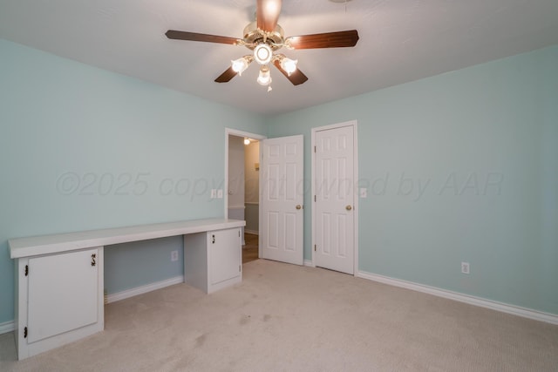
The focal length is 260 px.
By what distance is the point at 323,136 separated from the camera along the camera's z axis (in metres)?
3.84

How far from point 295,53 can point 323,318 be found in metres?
2.41

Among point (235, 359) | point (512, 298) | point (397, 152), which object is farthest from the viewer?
point (397, 152)

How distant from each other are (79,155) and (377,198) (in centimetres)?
333

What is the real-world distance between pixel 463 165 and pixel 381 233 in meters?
1.18

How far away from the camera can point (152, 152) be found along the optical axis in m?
3.04

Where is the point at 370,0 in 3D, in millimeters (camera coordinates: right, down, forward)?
(600, -1223, 1709)

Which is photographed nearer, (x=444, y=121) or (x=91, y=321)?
(x=91, y=321)

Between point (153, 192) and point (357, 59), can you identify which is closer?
point (357, 59)

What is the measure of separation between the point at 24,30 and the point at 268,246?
367 cm

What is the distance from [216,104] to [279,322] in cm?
290

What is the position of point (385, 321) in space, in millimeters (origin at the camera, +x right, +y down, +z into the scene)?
(946, 1197, 2297)

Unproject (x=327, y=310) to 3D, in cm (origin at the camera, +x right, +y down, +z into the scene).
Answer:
(46, 119, 249)

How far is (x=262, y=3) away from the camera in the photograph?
144 cm

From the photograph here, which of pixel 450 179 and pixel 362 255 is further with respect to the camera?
pixel 362 255

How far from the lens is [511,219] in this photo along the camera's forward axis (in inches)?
97.3

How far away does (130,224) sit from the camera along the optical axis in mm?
2848

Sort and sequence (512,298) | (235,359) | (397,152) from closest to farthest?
(235,359), (512,298), (397,152)

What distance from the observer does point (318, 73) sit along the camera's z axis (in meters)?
2.78

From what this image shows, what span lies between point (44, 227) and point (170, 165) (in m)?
1.32

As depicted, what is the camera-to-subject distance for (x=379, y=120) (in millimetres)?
3311

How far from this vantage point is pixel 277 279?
3.36 meters

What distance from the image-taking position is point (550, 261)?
7.52ft
